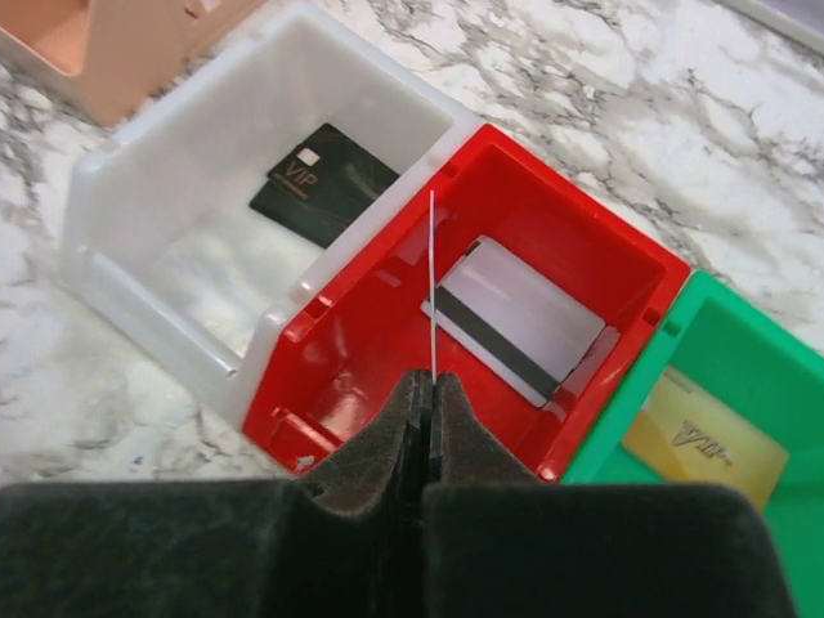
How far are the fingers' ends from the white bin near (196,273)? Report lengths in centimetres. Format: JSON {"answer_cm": 21.3}
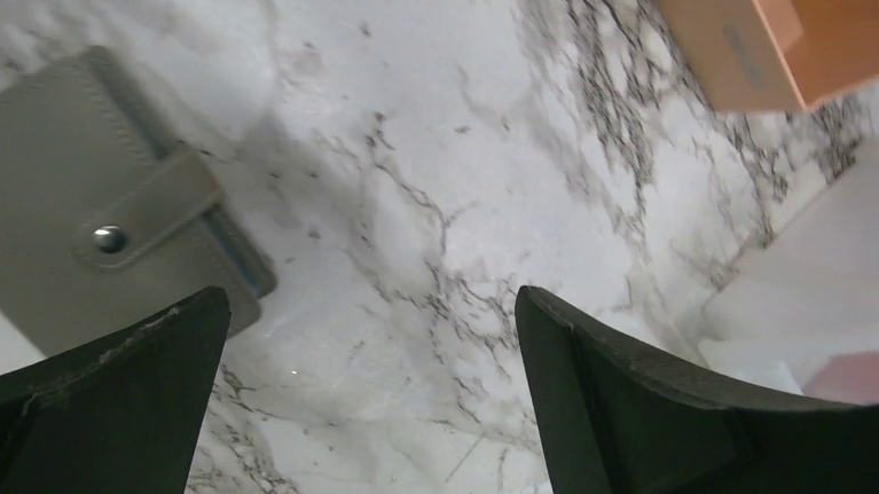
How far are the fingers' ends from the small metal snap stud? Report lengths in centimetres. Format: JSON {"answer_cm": 8.9}
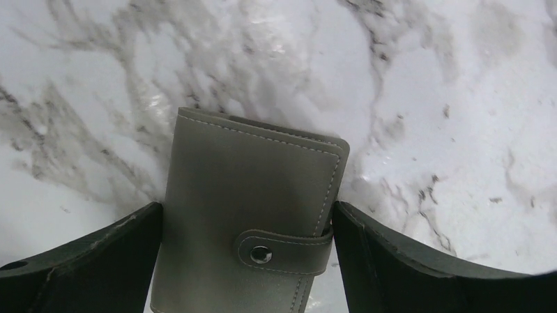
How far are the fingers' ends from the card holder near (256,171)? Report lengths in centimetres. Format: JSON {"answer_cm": 2.6}
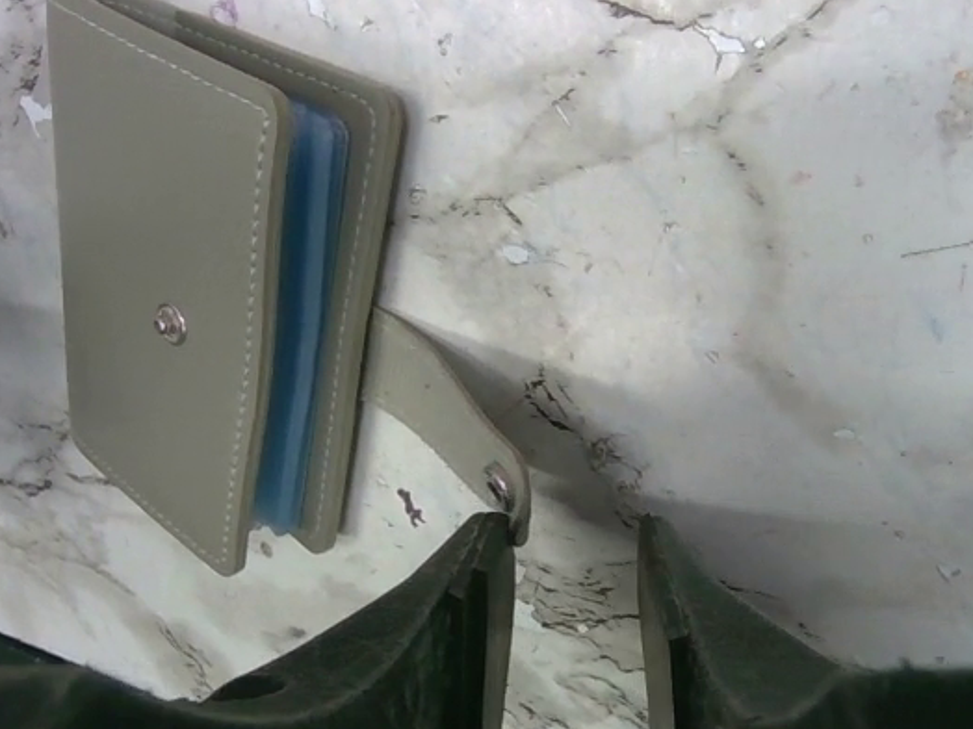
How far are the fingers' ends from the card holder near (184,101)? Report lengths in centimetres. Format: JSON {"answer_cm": 10.1}
